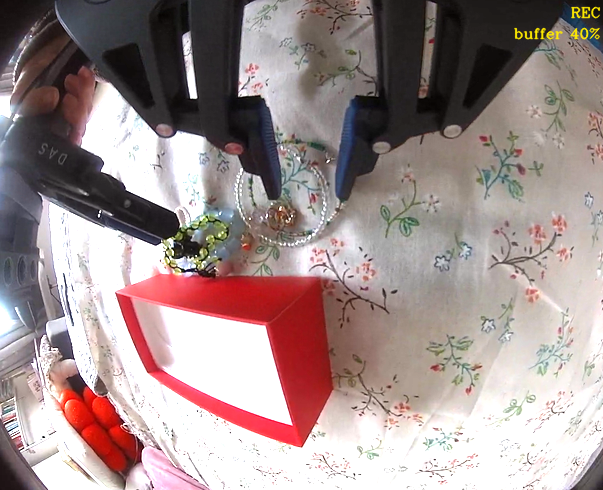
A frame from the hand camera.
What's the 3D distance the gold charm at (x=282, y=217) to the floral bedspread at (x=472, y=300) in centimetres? ~12.6 centimeters
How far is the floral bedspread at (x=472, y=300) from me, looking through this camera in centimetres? That's 10.2 centimeters.
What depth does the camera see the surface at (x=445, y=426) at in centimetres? Depth: 11.3 centimeters.
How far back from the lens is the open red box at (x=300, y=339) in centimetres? That's 11.2 centimeters.
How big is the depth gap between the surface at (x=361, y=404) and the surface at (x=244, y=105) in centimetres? Roughly 7.7 centimeters farther from the camera.
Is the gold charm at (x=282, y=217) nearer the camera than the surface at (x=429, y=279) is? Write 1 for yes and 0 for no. 0
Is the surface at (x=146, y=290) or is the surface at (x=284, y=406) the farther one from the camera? I'd go with the surface at (x=146, y=290).
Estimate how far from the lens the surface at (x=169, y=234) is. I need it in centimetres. Its depth is about 13.6 centimeters.
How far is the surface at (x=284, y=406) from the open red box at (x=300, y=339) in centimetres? Looks like 5.5 centimeters.
